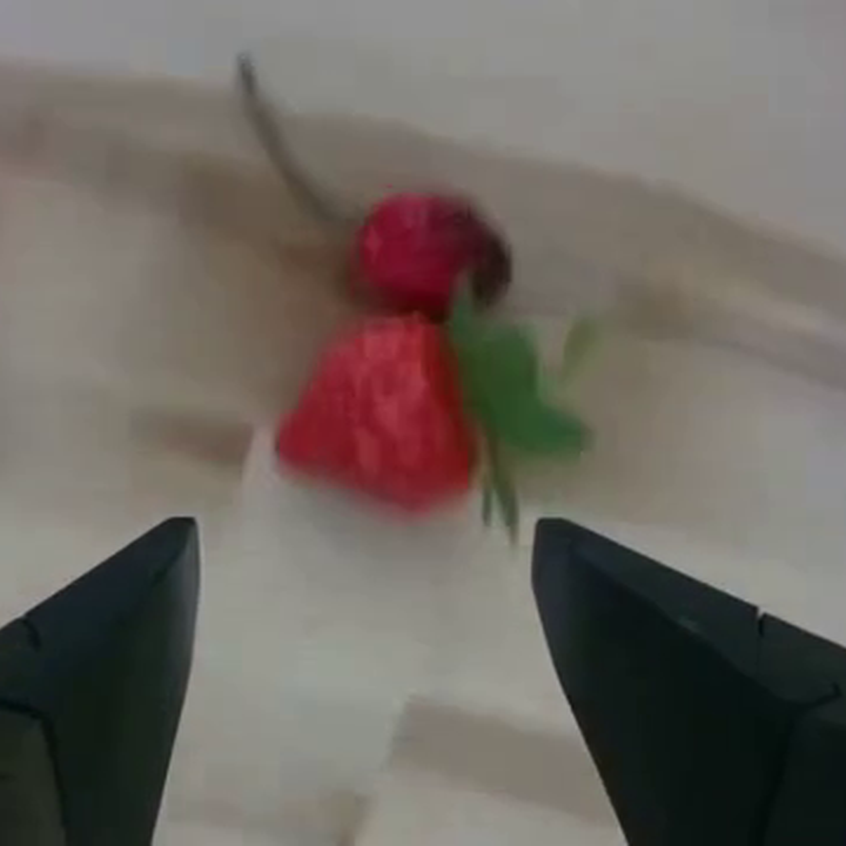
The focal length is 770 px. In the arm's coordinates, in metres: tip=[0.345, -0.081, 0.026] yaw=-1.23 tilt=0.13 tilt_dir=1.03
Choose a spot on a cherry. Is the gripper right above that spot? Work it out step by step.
Cherry: at (424, 247)
Going straight down, the gripper lands at: (391, 515)
Offset right in the picture ≈ 0.004 m
Offset up in the picture ≈ 0.042 m
Picture right, in the arm's axes = (cos(yaw), sin(yaw)) = (cos(-1.23), sin(-1.23)) = (0.334, -0.942)
Picture up, in the arm's axes = (-sin(yaw), cos(yaw)) = (0.942, 0.334)
Move = offset right * picture right + offset up * picture up = 0.004 * (0.334, -0.942) + 0.042 * (0.942, 0.334) = (0.041, 0.010) m
Target = tip + move = (0.345, -0.081) + (0.041, 0.010) = (0.386, -0.071) m
Length of the move = sqrt(0.041^2 + 0.010^2) = 0.042 m
Lined up (within 0.02 m)? 0.042 >= 0.02, so no
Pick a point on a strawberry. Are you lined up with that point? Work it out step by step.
Strawberry: at (384, 412)
Going straight down, the gripper lands at: (391, 515)
Offset right in the picture ≈ -0.001 m
Offset up in the picture ≈ 0.017 m
Picture right, in the arm's axes = (cos(yaw), sin(yaw)) = (cos(-1.23), sin(-1.23)) = (0.334, -0.942)
Picture up, in the arm's axes = (-sin(yaw), cos(yaw)) = (0.942, 0.334)
Move = offset right * picture right + offset up * picture up = -0.001 * (0.334, -0.942) + 0.017 * (0.942, 0.334) = (0.016, 0.007) m
Target = tip + move = (0.345, -0.081) + (0.016, 0.007) = (0.361, -0.074) m
Length of the move = sqrt(0.016^2 + 0.007^2) = 0.017 m
Lined up (within 0.02 m)? 0.017 < 0.02, so yes
